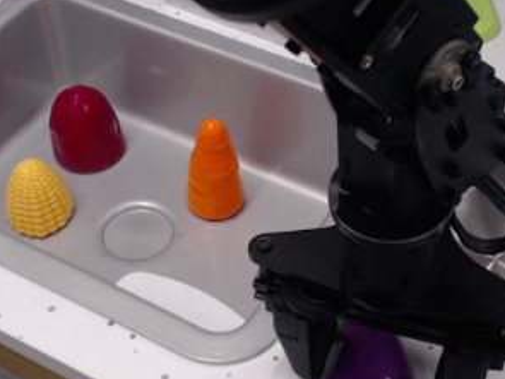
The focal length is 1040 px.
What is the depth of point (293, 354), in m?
0.397
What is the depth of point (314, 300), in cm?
38.0
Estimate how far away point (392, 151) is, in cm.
29.5
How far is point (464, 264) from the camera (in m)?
0.364
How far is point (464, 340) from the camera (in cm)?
36.0
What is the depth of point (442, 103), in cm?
27.6
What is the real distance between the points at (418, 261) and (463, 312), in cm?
3.0
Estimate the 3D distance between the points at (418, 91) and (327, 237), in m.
0.118
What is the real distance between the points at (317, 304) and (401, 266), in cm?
5.4
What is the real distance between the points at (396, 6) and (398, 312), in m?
0.155
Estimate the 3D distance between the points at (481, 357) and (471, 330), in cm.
1.0
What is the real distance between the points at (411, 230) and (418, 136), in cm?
4.7
